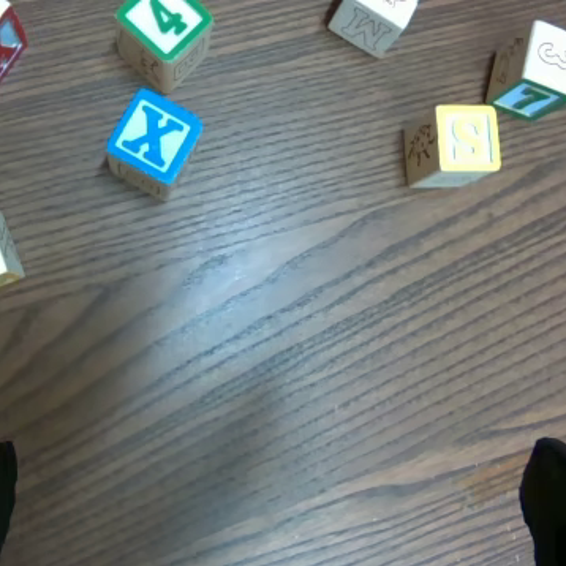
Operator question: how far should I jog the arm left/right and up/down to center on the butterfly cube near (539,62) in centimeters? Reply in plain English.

Slide 13.8 centimeters to the right and 6.1 centimeters up.

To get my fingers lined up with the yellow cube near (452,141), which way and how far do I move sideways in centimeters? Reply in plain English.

I'd say 9.2 centimeters to the right.

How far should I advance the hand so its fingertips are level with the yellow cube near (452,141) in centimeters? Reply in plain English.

That'd be 16.3 centimeters.

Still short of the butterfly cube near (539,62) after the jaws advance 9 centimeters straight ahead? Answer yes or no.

Yes.

